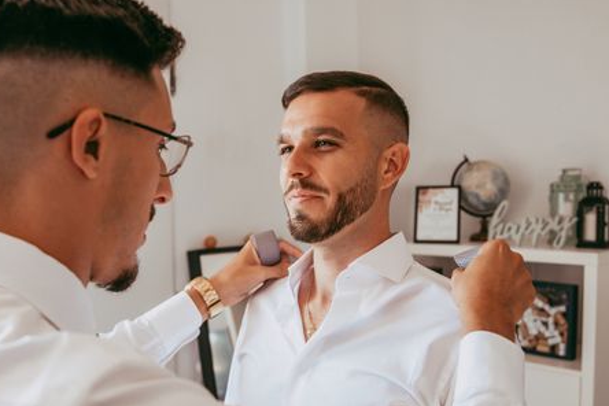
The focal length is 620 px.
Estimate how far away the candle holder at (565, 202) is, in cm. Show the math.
Opposite edges: (579, 168), (564, 245)
Real size ≈ 34.2 cm
Size in the image = sqrt((579 - 564)^2 + (245 - 168)^2) = 78 px
Distance from the camera = focal length * real size / size in the image = 620 * 34.2 / 78 = 271.8 cm
